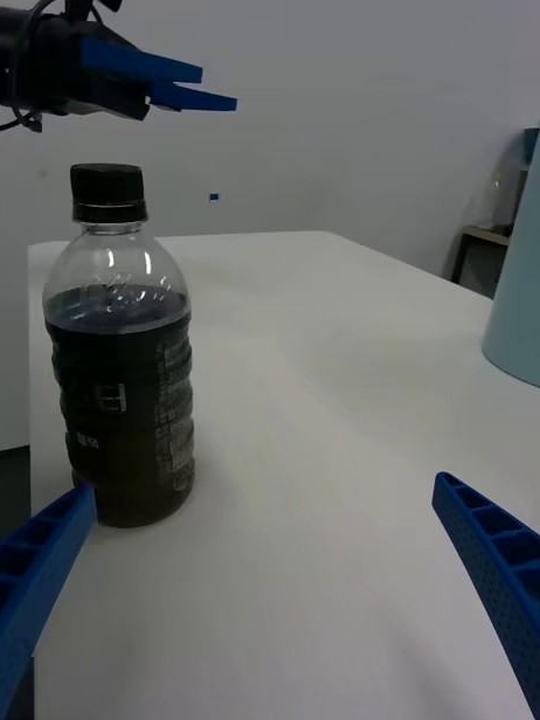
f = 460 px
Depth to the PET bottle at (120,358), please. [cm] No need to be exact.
20 cm
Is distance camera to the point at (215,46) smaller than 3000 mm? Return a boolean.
true
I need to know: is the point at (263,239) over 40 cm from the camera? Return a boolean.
true
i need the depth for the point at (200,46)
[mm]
1216 mm
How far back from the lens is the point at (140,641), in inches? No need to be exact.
8 in
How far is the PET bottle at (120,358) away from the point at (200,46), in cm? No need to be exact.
132 cm
